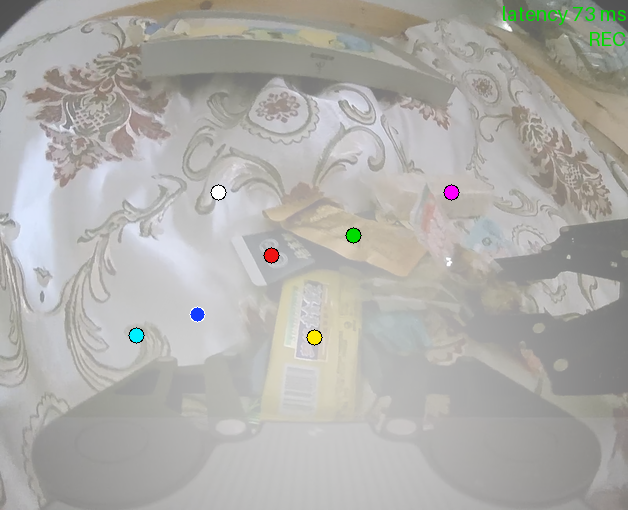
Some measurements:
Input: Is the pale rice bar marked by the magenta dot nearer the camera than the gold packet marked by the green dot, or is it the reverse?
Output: gold packet
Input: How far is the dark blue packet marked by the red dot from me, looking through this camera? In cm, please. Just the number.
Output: 18.3
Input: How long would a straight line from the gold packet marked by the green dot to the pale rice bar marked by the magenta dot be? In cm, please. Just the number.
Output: 11.2
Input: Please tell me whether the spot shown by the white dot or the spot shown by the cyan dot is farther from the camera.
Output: spot shown by the white dot
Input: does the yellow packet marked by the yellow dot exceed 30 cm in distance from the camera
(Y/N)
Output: N
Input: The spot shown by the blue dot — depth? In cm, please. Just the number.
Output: 14.7
